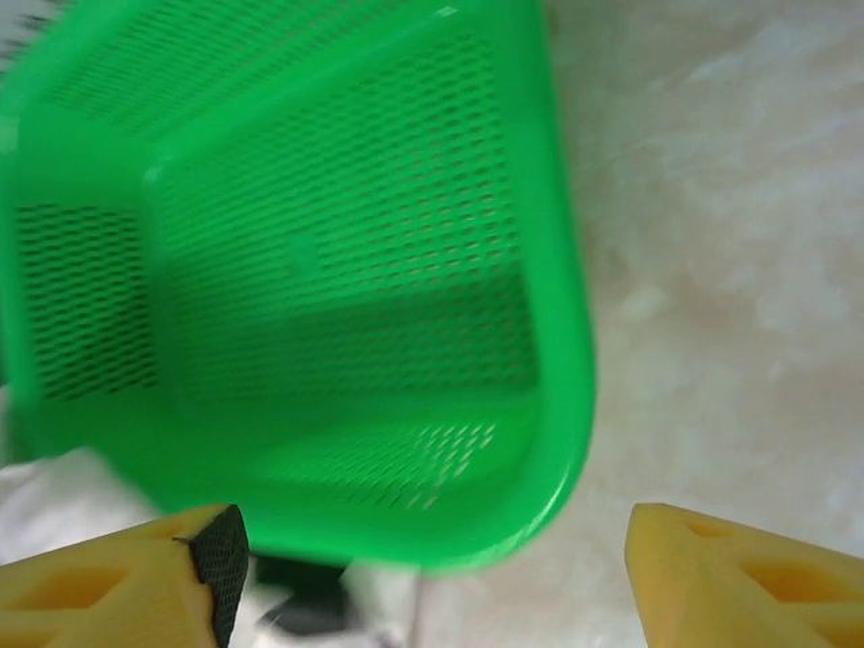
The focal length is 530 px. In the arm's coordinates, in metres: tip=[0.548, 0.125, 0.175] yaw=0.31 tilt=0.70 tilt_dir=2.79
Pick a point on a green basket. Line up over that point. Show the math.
Green basket: pixel (292, 289)
Going straight down, the gripper lands at: (566, 447)
Offset right in the picture ≈ -0.202 m
Offset up in the picture ≈ 0.051 m
Picture right, in the arm's axes = (cos(yaw), sin(yaw)) = (cos(0.31), sin(0.31)) = (0.952, 0.305)
Picture up, in the arm's axes = (-sin(yaw), cos(yaw)) = (-0.305, 0.952)
Move = offset right * picture right + offset up * picture up = -0.202 * (0.952, 0.305) + 0.051 * (-0.305, 0.952) = (-0.208, -0.013) m
Target = tip + move = (0.548, 0.125) + (-0.208, -0.013) = (0.340, 0.112) m
Distance to move = sqrt((-0.208)^2 + (-0.013)^2) = 0.208 m
Already lined up (within 0.02 m)? 0.208 >= 0.02, so no
